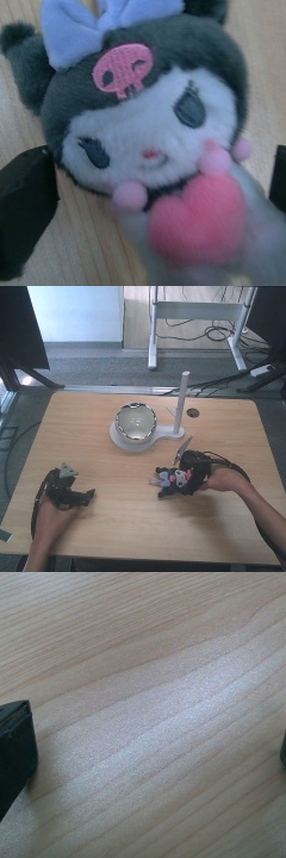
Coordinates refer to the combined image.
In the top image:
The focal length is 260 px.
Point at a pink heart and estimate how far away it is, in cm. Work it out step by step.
Position in the image: (198, 222)
Endpoints: (150, 219), (243, 219)
Apparent span = 243 − 150 = 93 px
Physical span ≈ 2.4 cm
Depth = focal length × physical span / apparent span = 260 × 2.4 / 93 = 6.7 cm
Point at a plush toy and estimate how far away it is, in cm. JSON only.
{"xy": [149, 137], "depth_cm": 6.9}
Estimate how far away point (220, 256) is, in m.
0.064
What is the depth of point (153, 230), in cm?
6.7
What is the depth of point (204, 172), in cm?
6.9
